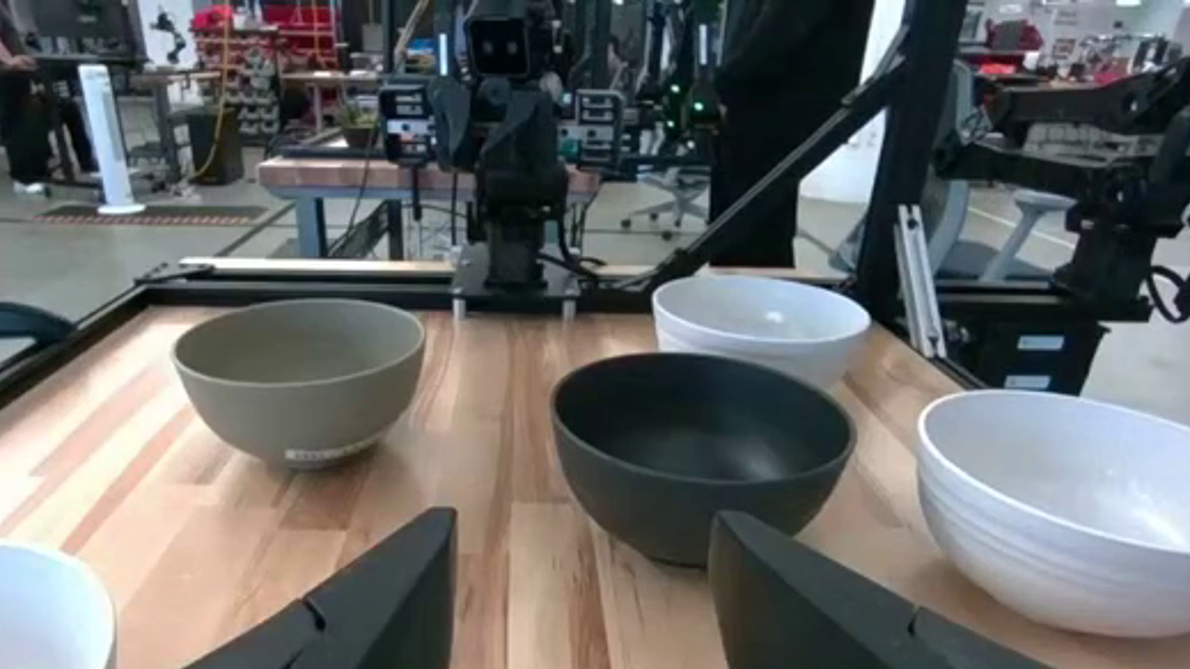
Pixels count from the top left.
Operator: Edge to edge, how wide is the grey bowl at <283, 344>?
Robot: About 5.0 inches.
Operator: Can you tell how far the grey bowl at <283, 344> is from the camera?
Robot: That's 20.3 inches.
